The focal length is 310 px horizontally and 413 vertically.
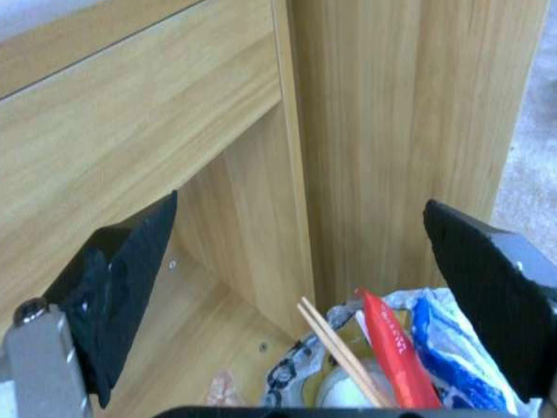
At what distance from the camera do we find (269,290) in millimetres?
455

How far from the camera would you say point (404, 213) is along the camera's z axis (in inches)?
14.13

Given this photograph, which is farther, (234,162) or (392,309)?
(234,162)

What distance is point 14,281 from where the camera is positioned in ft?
0.60

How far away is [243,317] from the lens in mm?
507

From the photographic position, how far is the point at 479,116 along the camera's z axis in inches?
10.44

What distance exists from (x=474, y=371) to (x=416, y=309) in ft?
0.17

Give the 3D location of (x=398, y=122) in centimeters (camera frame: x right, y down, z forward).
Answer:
(12.3, -6.7, 31.6)

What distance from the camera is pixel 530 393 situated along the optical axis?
78 mm

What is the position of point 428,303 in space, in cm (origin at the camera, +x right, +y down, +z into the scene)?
(12.4, 5.9, 25.4)

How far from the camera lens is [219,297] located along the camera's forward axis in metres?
0.54

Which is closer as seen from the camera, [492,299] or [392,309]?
[492,299]

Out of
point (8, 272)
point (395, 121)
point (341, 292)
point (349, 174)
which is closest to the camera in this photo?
point (8, 272)

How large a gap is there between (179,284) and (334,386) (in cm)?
36.7

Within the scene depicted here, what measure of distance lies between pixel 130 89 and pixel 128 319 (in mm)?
175

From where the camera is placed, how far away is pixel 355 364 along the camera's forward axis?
261 mm

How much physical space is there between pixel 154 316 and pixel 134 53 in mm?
403

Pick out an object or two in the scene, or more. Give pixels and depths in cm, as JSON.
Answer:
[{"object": "red carton", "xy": [392, 352], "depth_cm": 25.1}, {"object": "blue-white packet", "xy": [452, 355], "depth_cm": 23.8}]
